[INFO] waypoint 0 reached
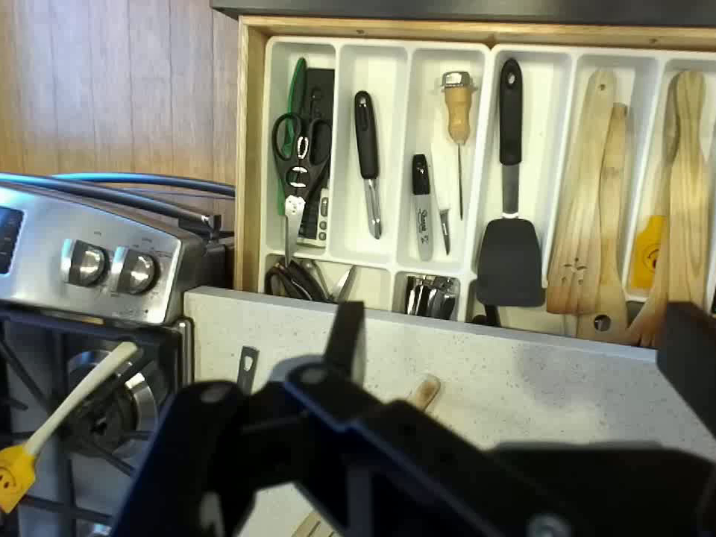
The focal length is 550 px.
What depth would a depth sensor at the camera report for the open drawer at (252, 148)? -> 70.2 cm
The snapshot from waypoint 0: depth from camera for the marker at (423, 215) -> 70.6 cm
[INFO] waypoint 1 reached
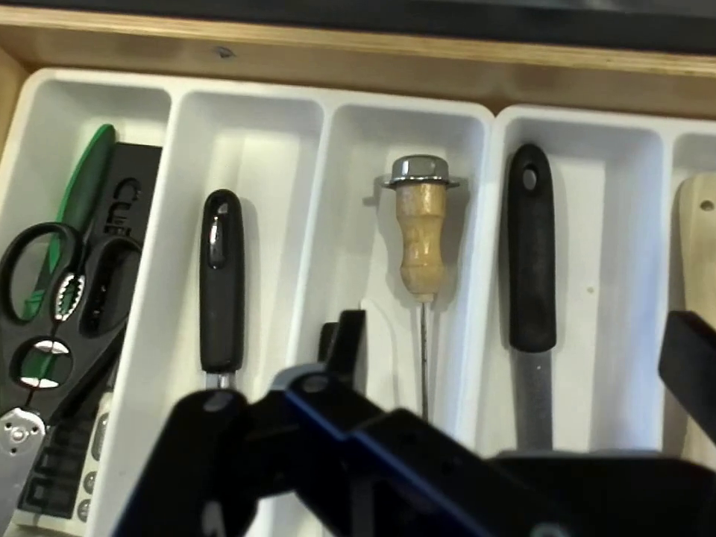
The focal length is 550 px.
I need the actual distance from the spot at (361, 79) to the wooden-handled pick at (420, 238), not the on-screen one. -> 9.7 cm
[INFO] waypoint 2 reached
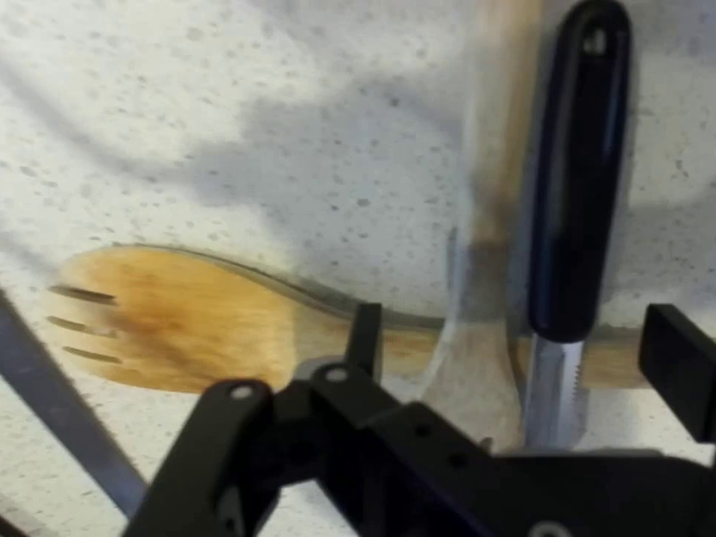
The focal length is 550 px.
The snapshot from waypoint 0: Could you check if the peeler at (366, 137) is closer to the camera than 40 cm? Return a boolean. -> False
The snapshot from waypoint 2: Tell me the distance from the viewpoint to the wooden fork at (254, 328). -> 20.4 cm
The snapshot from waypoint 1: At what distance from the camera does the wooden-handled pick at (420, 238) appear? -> 30.6 cm
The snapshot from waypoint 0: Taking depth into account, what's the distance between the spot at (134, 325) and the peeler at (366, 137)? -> 36.7 cm
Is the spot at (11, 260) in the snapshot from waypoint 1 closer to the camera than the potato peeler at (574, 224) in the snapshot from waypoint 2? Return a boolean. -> False
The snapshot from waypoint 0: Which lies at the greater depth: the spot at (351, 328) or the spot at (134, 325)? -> The spot at (134, 325)
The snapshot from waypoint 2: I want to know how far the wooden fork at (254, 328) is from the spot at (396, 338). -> 5.3 cm
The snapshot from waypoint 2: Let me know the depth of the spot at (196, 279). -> 19.5 cm
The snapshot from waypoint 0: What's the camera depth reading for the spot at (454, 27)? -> 60.7 cm
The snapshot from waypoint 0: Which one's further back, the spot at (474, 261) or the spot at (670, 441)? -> The spot at (474, 261)
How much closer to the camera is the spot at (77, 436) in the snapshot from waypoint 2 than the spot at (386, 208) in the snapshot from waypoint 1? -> 10.9 cm
